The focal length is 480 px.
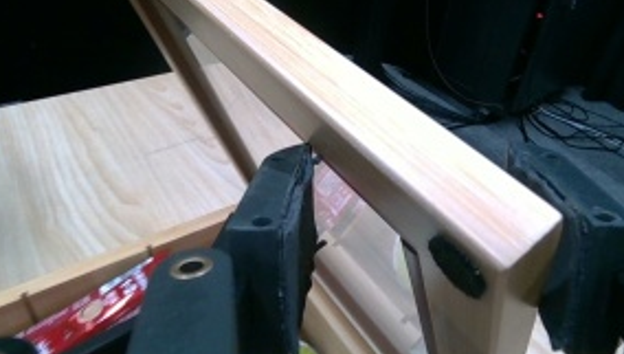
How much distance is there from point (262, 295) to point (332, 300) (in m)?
0.23

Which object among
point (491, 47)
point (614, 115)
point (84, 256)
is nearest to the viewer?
point (84, 256)

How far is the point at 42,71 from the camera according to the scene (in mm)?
1221

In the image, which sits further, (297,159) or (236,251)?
(297,159)

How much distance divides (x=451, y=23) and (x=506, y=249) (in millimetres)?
1701

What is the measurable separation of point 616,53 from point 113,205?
2100 millimetres

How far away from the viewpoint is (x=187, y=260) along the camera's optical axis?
0.228ft

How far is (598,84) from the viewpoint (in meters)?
1.96

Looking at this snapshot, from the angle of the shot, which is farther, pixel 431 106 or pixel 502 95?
pixel 431 106

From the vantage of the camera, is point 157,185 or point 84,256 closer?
point 84,256

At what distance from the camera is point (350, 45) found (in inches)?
67.67

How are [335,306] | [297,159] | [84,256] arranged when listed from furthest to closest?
1. [84,256]
2. [335,306]
3. [297,159]

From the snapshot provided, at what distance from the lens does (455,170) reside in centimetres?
7.3

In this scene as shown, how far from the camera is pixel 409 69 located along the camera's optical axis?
1.79 metres

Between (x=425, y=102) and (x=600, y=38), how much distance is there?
81.9 centimetres

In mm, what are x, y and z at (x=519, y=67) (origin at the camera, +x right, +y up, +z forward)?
(750, 396, 1629)

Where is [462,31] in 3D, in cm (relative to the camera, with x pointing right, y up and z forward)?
(52.8, 50.8, 159.8)

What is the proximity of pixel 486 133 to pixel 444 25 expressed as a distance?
441mm

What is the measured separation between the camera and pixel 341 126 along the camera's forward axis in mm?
83

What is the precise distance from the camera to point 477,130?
1.76 m

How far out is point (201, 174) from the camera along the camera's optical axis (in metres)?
0.50

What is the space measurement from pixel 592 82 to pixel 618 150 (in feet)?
1.32

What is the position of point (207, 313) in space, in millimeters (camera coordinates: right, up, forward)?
(-12, -16, 60)
